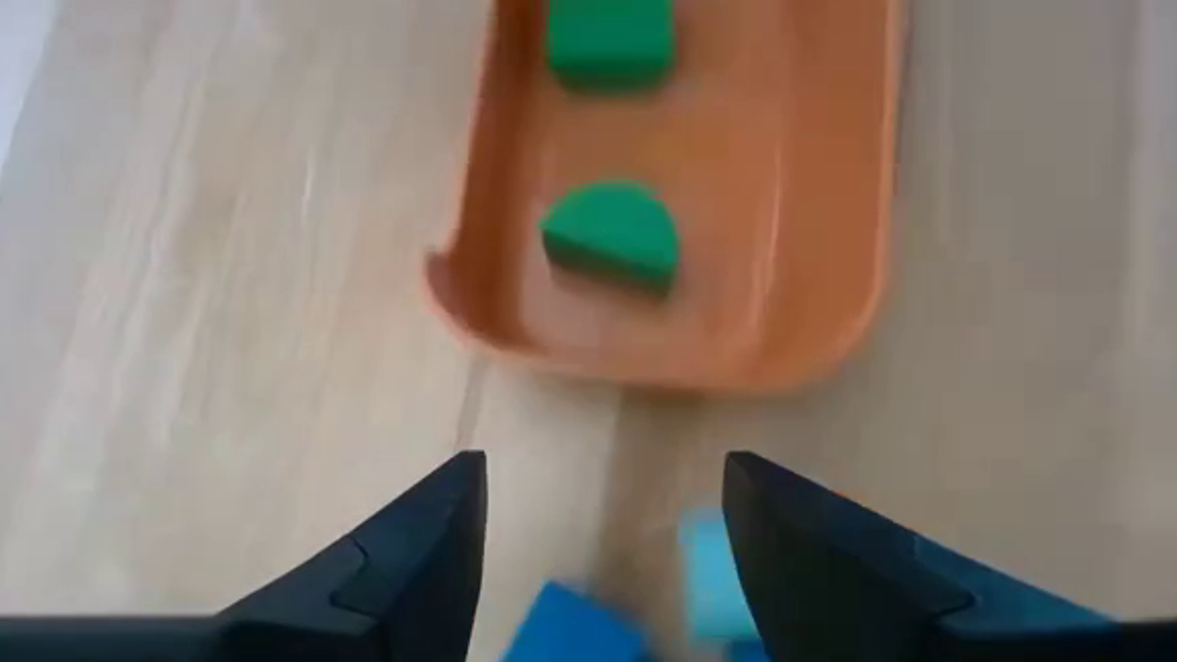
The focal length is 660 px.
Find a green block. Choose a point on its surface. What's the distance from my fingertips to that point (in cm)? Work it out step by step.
Where the fingertips would meet: pixel (599, 490), depth ≈ 11.0 cm
Green block: pixel (607, 33), depth ≈ 20.2 cm
Ahead = object depth − fingertip depth = 20.2 − 11.0 = 9.2 cm
Right of the fingertips ≈ 1.1 cm
Down from the fingertips ≈ -12.4 cm
Distance = √(ahead² + right² + down²) = √(9.2² + 1.1² + (-12.4)²) = 15.5 cm
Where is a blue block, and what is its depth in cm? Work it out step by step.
Position in the image: (718, 613)
Edges: (688, 514), (725, 640)
Apparent size = √((725 − 688)² + (640 − 514)²) = 131 px
True size ≈ 3.4 cm
Distance from the camera = focal length × true size / apparent size = 660 × 3.4 / 131 = 17.1 cm
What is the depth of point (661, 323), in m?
0.206
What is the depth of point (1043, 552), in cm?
18.8
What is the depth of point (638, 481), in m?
0.199
